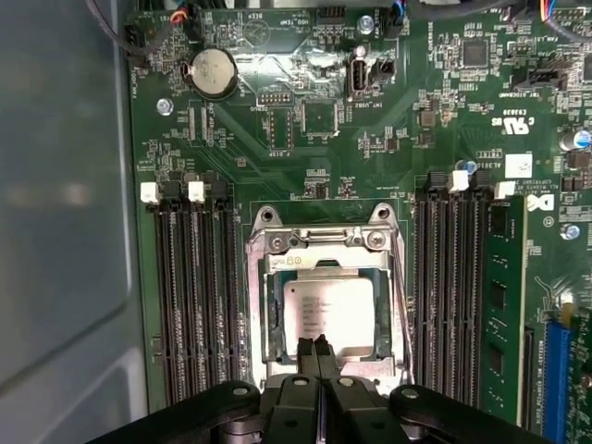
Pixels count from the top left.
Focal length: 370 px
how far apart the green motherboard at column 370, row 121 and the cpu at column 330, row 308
Roughly 9.1 cm.
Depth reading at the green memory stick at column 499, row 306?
Roughly 16.4 cm.
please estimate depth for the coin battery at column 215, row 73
Roughly 16.6 cm.
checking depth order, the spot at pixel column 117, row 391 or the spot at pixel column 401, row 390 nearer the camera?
The spot at pixel column 401, row 390.
